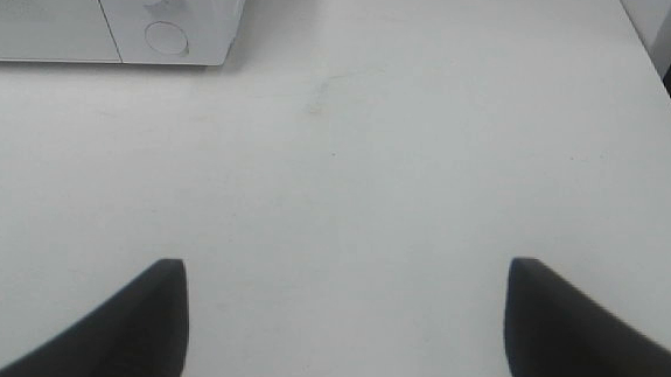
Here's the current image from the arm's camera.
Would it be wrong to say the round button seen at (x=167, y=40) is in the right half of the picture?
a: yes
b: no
a
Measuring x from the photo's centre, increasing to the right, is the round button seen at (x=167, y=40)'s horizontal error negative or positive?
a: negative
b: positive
a
